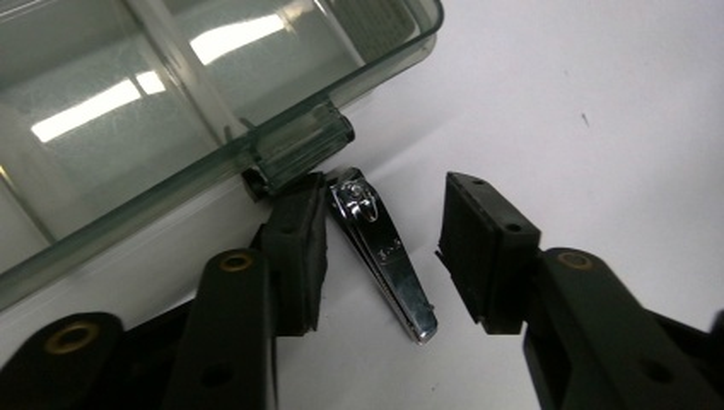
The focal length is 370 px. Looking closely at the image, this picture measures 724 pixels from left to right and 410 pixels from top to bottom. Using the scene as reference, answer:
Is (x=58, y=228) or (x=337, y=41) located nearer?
(x=58, y=228)

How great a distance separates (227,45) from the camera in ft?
0.342

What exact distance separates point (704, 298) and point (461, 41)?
15.0 cm

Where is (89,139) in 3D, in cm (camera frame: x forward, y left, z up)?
(9.3, 6.9, 1.7)

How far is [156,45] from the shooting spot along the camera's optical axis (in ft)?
0.323

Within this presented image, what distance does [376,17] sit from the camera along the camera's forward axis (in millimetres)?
93

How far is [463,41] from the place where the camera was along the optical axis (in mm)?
127

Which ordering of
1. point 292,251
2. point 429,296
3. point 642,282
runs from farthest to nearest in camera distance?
point 642,282, point 429,296, point 292,251

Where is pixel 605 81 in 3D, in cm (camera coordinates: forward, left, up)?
(14.6, -9.6, 4.9)

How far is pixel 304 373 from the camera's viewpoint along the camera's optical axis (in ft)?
0.348

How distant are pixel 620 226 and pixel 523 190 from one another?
0.048 m

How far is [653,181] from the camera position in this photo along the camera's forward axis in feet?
0.495

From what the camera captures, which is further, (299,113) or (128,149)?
(128,149)

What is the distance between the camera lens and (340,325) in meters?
0.110

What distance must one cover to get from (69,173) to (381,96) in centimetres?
8.7

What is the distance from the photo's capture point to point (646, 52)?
0.153 m

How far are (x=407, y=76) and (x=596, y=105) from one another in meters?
0.081

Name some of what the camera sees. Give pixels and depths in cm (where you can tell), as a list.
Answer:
- clear grey organizer box [154, 103]
- silver nail clipper [388, 263]: 10.9 cm
